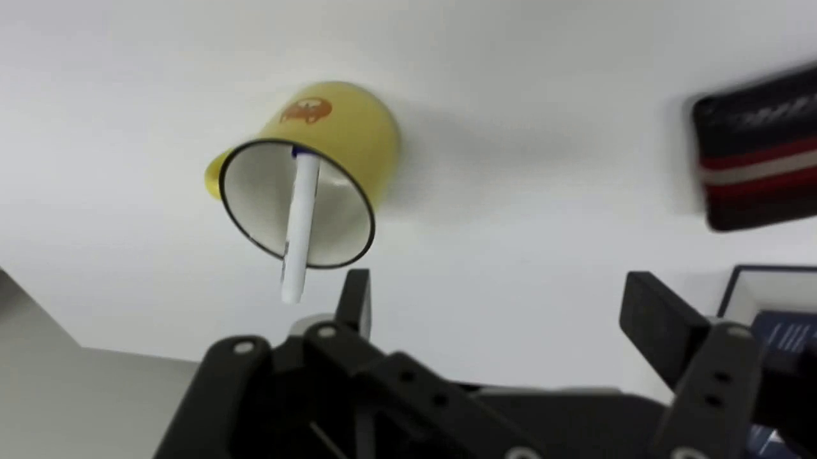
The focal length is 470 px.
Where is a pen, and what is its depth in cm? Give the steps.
Position in the image: (300, 219)
Edge pixels: (292, 303), (308, 154)
Size in pixels = √((308 - 292)² + (303 - 154)²) = 150 px
Physical size ≈ 8.5 cm
Distance = focal length · physical size / size in pixels = 470 · 8.5 / 150 = 26.6 cm
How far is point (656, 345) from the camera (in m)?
0.14
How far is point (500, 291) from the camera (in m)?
0.42
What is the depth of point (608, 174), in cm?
32.0
